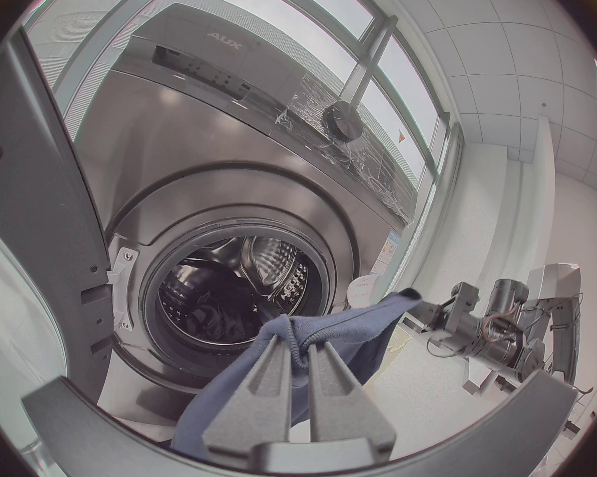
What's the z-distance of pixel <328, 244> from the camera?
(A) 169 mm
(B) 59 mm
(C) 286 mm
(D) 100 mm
C

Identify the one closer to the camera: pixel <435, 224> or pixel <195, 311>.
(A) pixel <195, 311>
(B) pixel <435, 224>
A

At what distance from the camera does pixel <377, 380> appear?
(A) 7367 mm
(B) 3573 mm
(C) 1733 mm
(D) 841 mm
D

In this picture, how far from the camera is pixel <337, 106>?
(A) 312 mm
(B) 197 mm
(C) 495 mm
B

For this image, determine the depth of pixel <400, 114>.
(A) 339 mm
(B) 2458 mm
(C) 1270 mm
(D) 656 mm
C

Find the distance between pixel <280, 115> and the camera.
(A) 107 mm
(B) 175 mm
B

